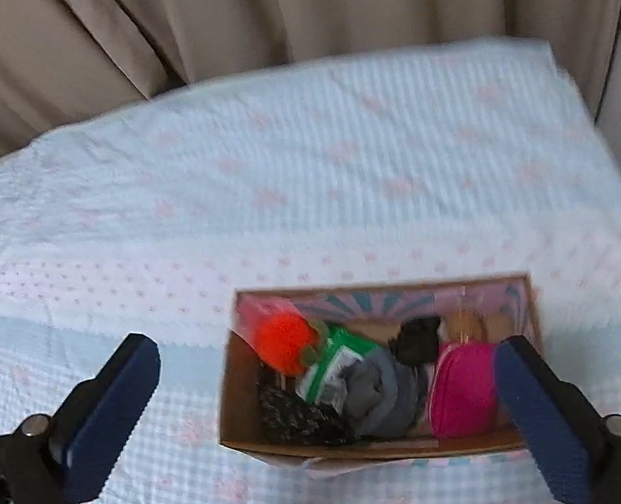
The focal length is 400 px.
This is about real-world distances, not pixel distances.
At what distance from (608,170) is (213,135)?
26.82 inches

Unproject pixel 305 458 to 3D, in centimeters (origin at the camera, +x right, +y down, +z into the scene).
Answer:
(-0.6, 19.3, 33.8)

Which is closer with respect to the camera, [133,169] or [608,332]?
[608,332]

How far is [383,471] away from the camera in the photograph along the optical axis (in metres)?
0.389

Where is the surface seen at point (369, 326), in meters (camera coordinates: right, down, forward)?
(0.070, 0.089, 0.469)

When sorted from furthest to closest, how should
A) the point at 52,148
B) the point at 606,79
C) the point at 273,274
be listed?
the point at 52,148 > the point at 606,79 > the point at 273,274

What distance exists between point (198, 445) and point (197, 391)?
75 millimetres

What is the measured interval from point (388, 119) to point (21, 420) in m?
0.841

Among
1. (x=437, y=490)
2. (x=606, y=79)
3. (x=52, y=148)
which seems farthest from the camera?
(x=52, y=148)

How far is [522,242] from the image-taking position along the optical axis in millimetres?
467

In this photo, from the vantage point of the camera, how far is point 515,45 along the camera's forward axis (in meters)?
0.604

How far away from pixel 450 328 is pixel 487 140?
0.321 m

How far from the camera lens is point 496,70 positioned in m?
0.580

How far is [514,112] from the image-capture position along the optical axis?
1.826 feet

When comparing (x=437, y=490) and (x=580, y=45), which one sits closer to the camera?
(x=437, y=490)

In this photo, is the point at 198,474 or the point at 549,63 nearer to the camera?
the point at 198,474

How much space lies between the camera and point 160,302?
58.5 cm

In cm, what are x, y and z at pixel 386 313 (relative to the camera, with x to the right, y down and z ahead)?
(8.4, 6.9, 43.7)

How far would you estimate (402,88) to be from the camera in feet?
2.014

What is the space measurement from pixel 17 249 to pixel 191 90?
0.557m

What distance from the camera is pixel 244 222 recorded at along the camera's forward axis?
0.613 metres

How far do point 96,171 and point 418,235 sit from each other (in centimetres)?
69.6

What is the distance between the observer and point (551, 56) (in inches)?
23.53
